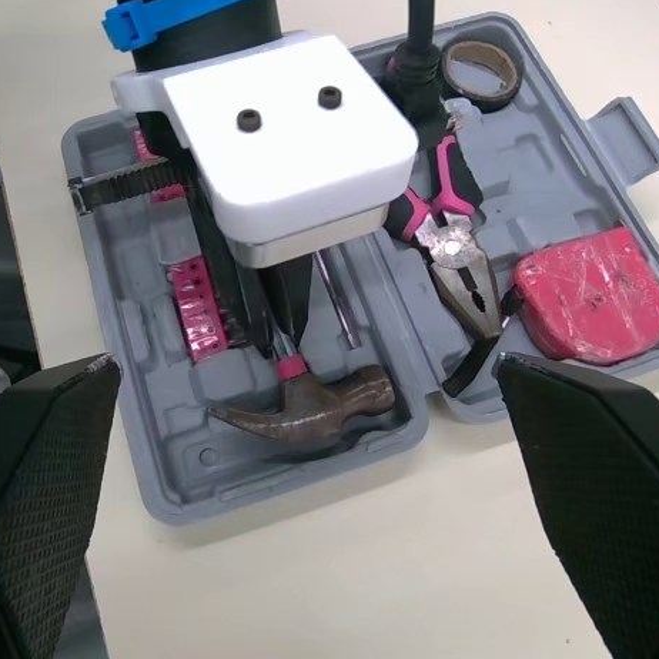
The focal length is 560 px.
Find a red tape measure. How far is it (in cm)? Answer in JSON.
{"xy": [594, 290], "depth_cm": 23.8}
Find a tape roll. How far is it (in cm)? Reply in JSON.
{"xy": [482, 72], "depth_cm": 29.1}
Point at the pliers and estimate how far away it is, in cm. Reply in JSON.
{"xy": [447, 246], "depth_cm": 25.2}
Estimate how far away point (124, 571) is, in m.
0.220
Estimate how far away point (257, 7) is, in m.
0.148
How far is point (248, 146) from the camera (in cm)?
11.9
